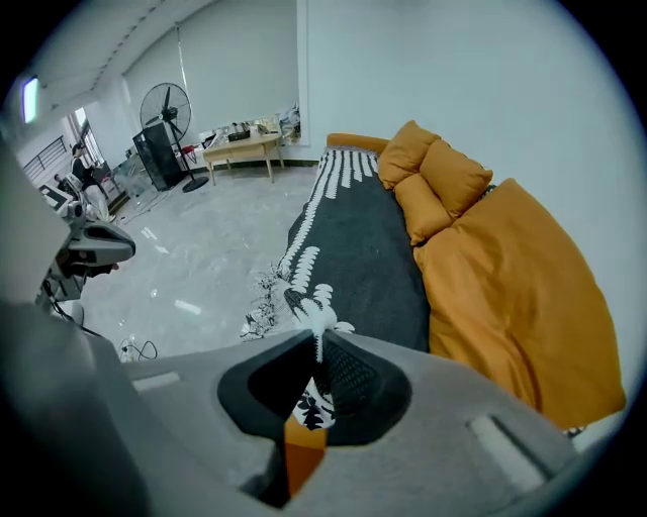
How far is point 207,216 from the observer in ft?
4.039

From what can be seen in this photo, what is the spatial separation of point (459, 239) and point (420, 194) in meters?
0.287

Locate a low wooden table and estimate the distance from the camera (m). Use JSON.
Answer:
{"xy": [241, 150], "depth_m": 1.283}

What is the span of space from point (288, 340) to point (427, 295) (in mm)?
385

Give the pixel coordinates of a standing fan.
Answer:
(168,111)

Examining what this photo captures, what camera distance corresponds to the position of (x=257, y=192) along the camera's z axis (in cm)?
145.4

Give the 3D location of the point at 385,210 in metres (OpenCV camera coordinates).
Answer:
(0.276, -0.185, 0.587)

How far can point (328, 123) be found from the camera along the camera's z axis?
4.464 ft

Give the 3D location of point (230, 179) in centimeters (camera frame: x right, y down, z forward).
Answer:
(-113.2, -98.4, 170.1)

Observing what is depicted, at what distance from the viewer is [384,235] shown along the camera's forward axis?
1.626 ft

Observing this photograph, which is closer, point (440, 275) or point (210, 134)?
point (440, 275)

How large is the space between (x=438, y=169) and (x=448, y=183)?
3.49 inches

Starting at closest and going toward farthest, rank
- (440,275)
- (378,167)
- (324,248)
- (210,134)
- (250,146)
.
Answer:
1. (440,275)
2. (324,248)
3. (378,167)
4. (250,146)
5. (210,134)

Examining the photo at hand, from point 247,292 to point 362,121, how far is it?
1873 mm

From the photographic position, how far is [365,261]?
0.428m

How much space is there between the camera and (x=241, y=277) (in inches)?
33.25

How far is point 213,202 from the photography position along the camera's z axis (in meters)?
1.378

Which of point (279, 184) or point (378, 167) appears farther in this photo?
point (279, 184)

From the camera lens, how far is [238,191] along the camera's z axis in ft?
4.889
